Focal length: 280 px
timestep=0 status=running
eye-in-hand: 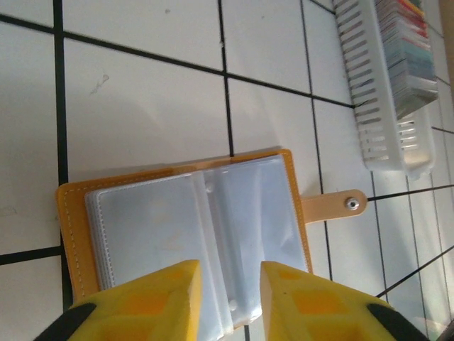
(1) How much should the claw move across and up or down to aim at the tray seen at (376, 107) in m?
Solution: 0.15 meters right / 0.01 meters up.
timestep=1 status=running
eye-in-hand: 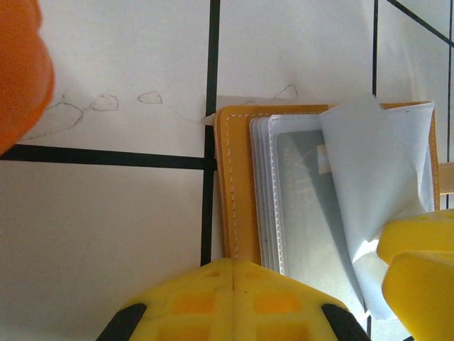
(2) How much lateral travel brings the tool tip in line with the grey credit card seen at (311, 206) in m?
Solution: 0.03 meters right.
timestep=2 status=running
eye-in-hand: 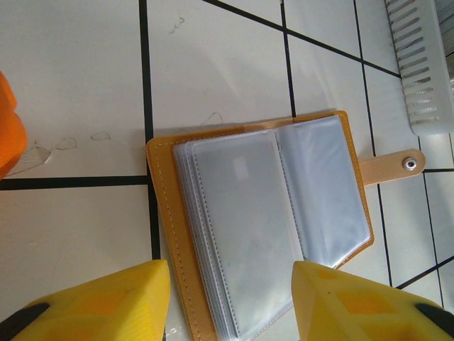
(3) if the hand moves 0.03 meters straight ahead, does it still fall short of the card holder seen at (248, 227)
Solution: Yep.
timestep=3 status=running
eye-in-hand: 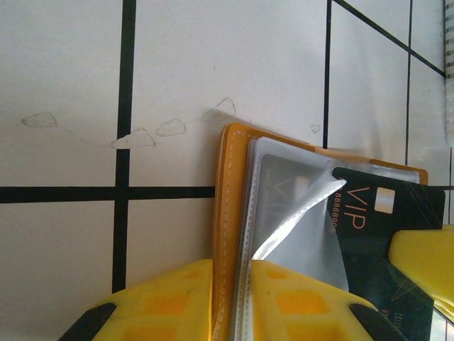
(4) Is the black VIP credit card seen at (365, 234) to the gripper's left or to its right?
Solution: Right.
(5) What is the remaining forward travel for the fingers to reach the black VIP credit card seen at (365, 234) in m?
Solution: 0.03 meters.
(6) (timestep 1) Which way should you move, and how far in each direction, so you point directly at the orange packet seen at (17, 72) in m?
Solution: 0.05 meters left / 0.06 meters up.
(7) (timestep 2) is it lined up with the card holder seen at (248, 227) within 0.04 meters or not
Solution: Yep.
